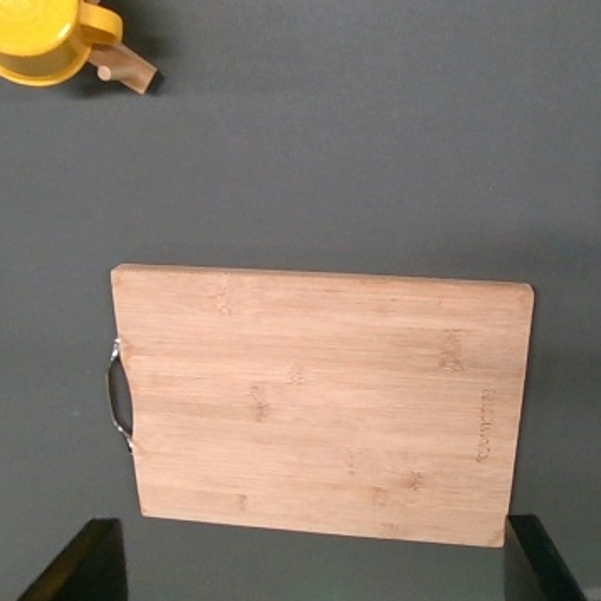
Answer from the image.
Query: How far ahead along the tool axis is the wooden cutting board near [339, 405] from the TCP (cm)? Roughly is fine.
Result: Around 37 cm to go.
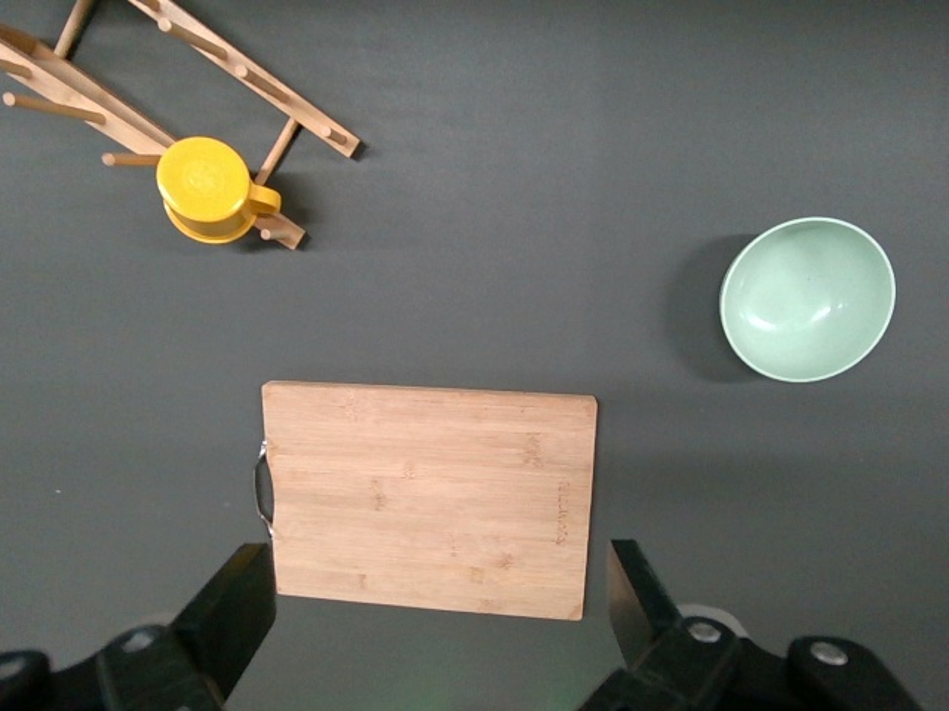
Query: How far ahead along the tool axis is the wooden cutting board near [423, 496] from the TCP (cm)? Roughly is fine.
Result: Around 41 cm to go.
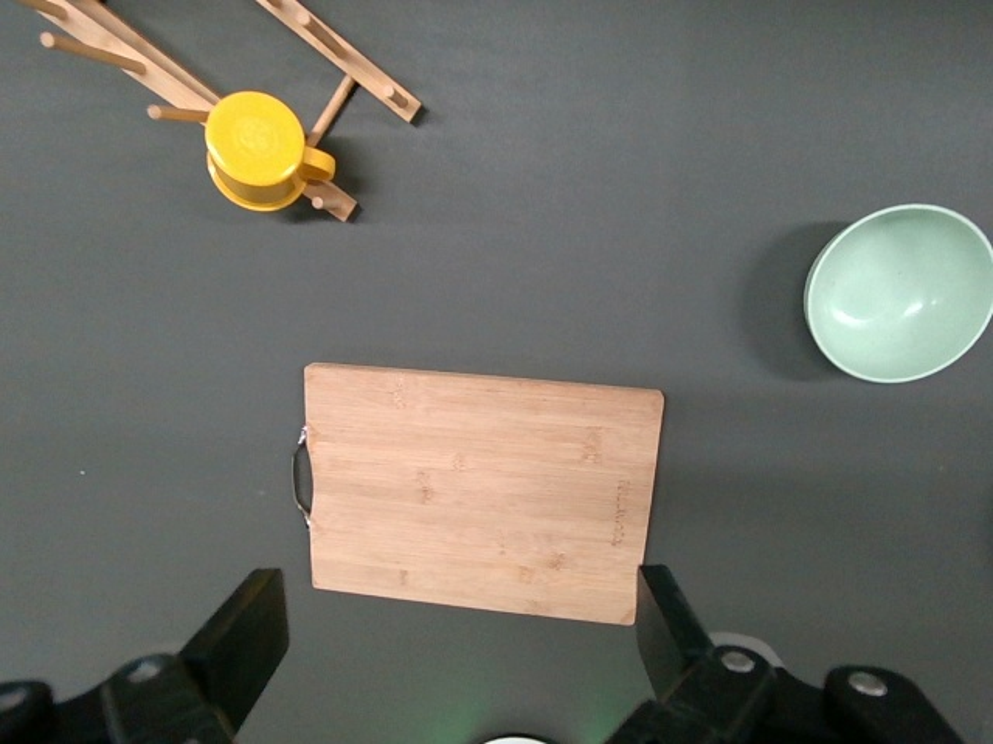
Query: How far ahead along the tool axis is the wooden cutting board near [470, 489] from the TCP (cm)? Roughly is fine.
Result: Around 40 cm to go.
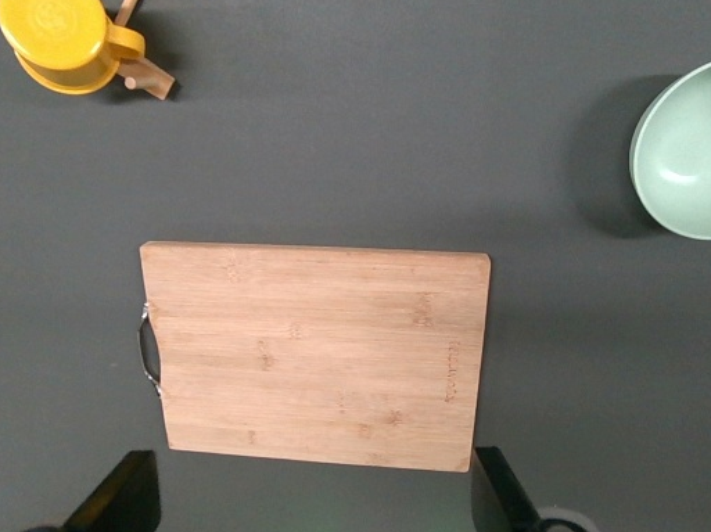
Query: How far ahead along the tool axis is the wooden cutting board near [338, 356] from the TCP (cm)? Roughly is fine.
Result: Around 36 cm to go.
